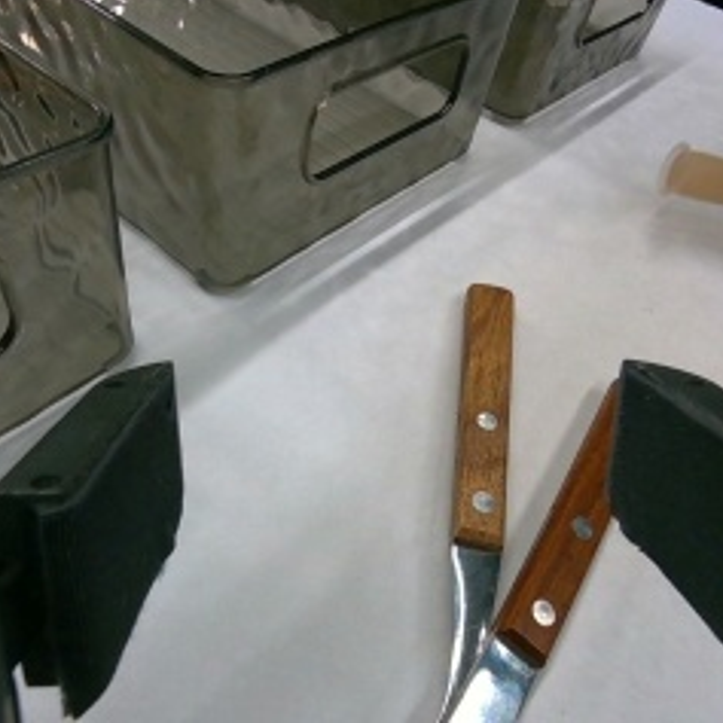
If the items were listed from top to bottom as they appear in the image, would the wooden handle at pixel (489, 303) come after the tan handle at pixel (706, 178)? Yes
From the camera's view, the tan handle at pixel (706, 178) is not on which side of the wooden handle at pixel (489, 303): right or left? Left
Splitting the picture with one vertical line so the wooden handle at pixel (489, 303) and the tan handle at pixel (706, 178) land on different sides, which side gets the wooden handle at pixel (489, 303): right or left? Left
